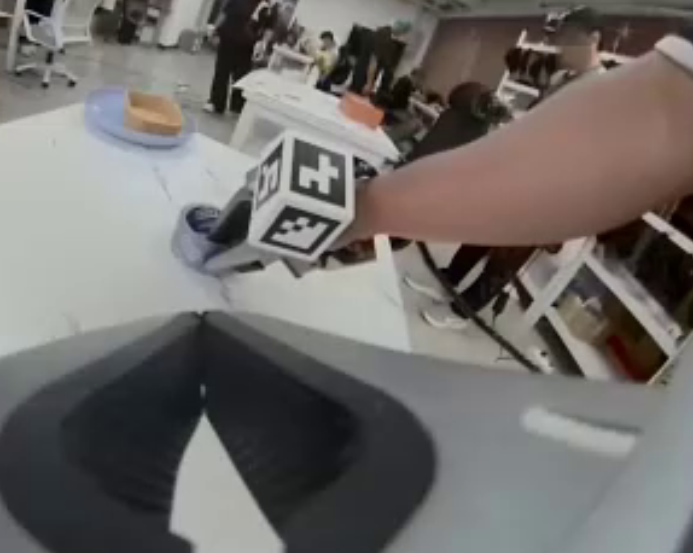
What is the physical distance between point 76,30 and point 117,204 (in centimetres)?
273.7

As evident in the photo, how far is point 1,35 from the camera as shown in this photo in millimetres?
1844

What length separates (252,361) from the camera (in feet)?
0.321

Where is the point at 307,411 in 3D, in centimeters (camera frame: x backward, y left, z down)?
(-8.7, 0.7, 3.0)

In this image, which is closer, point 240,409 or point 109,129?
point 240,409

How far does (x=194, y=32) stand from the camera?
4.173 metres

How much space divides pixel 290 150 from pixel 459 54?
18.790 feet

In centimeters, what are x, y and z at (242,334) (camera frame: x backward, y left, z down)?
(-10.3, 2.7, 1.7)

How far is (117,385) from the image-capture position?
7.0 centimetres

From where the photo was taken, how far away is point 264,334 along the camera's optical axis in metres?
0.103

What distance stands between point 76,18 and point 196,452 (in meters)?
2.996

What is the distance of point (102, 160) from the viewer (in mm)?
458

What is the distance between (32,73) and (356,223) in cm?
316.1

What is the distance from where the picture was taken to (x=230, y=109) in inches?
125.18

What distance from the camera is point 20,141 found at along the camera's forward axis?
0.367 m

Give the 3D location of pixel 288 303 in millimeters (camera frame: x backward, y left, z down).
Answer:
(-473, 69, 34)

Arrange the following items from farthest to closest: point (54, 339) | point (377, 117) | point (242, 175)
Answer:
point (377, 117) → point (242, 175) → point (54, 339)

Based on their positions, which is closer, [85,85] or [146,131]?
[146,131]

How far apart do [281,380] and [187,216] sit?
1.280 feet

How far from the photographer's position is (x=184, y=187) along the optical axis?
537 millimetres

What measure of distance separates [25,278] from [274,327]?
0.309 m

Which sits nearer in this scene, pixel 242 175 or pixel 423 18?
pixel 242 175

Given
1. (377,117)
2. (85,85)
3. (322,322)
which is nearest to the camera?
(322,322)
